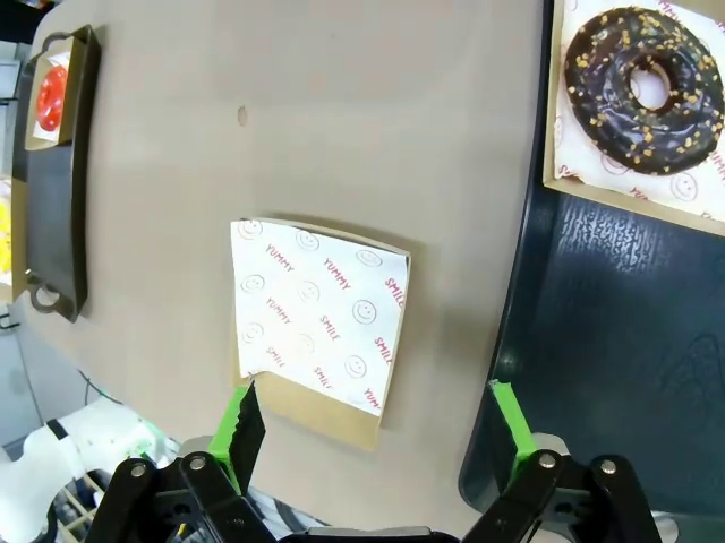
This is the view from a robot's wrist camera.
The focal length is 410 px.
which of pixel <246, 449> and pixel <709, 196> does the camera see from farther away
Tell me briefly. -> Pixel <709, 196>, by depth.
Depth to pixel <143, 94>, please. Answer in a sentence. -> I'd say 344 mm.
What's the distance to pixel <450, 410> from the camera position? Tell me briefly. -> 271 mm or so.
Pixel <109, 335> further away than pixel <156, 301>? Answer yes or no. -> yes
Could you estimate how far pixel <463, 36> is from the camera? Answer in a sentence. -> I'd say 220 mm.
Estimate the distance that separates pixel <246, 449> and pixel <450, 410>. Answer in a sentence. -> I'd say 188 mm.
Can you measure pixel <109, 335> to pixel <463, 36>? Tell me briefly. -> Close to 494 mm.
